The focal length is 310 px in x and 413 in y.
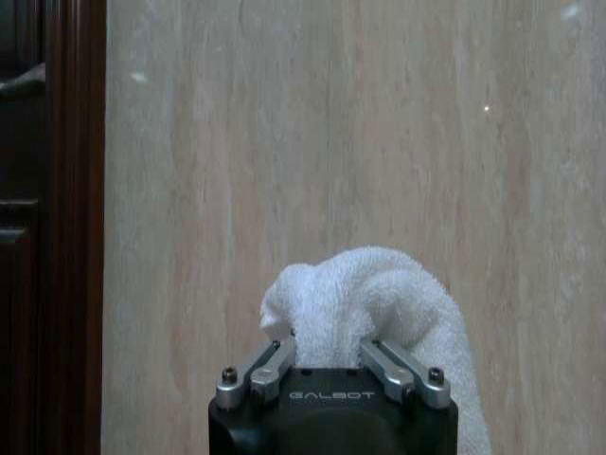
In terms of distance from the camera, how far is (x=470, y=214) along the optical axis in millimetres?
235

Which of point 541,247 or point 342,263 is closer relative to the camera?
point 342,263

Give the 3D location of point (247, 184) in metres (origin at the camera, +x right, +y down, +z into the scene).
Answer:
(-0.050, -0.030, 0.265)

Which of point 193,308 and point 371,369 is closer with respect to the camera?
point 371,369

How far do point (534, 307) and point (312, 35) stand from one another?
23.6cm

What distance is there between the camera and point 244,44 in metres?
0.270

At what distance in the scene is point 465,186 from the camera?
0.776ft

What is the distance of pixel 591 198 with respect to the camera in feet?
0.751

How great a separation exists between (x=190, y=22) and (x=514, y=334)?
33.1cm

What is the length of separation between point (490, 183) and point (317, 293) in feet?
0.523

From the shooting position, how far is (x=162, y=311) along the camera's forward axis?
274 millimetres

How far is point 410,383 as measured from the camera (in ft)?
0.395

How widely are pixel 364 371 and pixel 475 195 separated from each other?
0.155m

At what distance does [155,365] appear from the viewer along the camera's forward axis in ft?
0.895

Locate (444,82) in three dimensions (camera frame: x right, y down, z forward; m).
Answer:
(0.109, -0.087, 0.242)

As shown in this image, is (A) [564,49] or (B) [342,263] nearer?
(B) [342,263]

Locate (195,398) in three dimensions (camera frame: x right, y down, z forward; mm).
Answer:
(-96, 109, 265)

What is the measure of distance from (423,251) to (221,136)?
0.185m

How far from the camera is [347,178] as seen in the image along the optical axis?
25.1 centimetres

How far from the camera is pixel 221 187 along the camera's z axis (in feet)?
0.883
